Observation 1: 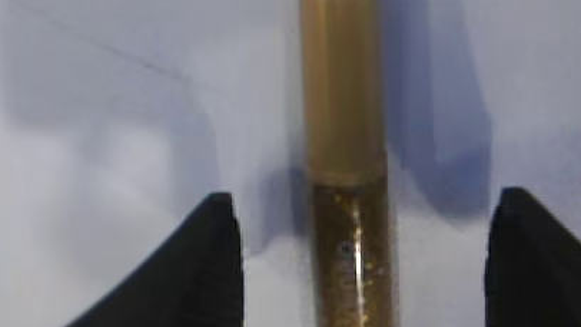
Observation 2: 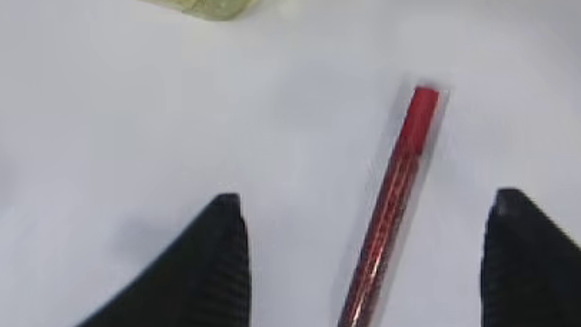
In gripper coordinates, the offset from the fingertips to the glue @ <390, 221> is 0.016 m to the right, 0.130 m down and 0.169 m forward.
